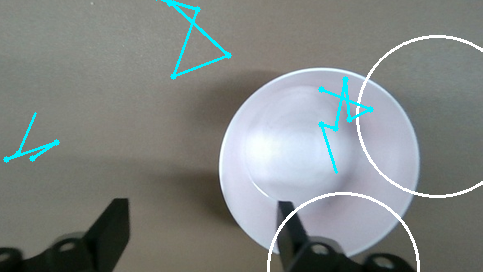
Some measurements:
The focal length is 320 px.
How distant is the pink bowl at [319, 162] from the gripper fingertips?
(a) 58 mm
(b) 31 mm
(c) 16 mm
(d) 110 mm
d
